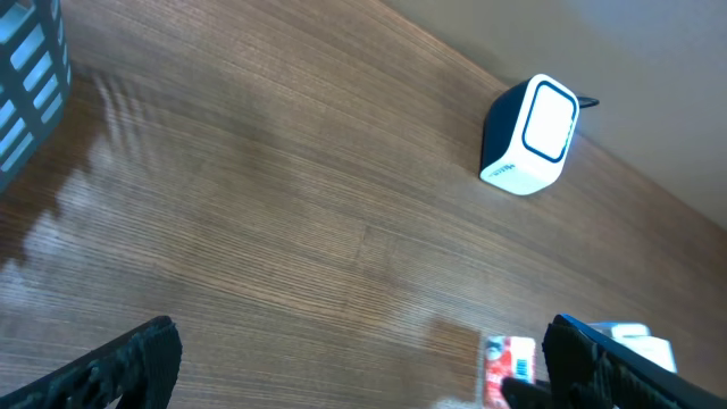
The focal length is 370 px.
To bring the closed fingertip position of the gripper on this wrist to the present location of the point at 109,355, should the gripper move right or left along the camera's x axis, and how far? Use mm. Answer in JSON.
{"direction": "left", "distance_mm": 49}

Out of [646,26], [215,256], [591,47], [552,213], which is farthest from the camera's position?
[552,213]

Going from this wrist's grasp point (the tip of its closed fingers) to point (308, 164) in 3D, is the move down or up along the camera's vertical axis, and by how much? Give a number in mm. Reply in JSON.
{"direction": "up", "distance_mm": 74}

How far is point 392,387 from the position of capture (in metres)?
0.35

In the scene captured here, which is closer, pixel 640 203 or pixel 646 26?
pixel 646 26

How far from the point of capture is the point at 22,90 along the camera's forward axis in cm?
18.8

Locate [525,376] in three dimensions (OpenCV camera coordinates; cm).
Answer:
(17.7, 18.7, 40.1)

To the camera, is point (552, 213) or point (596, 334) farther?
point (552, 213)

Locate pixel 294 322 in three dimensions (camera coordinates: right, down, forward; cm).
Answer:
(-6.0, 10.1, 32.0)

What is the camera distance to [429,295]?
1.281 ft

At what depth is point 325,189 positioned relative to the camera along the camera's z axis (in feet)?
1.19

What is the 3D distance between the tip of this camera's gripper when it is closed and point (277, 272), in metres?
0.24

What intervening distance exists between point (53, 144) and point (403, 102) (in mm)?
330

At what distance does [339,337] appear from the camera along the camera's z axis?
33.5cm

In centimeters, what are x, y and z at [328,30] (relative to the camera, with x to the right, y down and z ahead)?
(-3.9, -19.5, 40.8)

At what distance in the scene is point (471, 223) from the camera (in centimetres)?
44.1

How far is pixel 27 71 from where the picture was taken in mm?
190

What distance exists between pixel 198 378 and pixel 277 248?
117mm

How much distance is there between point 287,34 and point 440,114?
0.656 feet

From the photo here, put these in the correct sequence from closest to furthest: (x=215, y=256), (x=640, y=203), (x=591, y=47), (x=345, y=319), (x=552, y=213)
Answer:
(x=215, y=256) < (x=345, y=319) < (x=591, y=47) < (x=552, y=213) < (x=640, y=203)

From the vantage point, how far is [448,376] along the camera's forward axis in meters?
0.38

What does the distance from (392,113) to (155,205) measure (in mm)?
261

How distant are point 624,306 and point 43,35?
70.9 centimetres

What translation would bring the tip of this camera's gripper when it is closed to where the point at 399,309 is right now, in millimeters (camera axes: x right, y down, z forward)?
(36, 70, 275)

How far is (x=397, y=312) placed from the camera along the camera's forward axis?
36.8 centimetres

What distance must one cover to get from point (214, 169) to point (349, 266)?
0.15m
